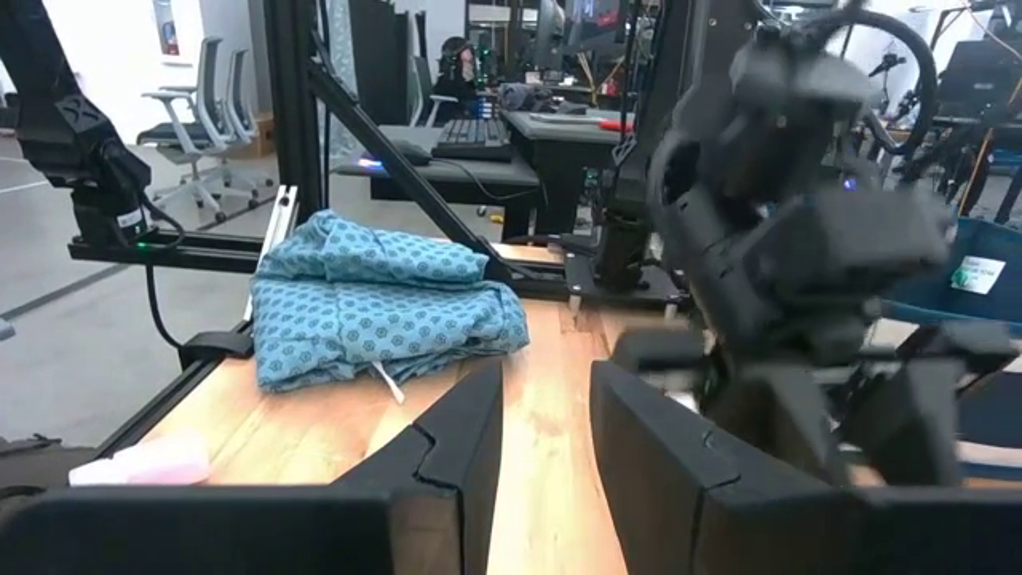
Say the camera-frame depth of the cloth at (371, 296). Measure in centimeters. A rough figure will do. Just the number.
45
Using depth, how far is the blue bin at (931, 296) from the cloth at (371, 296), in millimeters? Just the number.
592
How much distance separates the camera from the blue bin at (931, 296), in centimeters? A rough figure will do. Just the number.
56
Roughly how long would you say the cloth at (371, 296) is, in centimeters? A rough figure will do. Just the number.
23
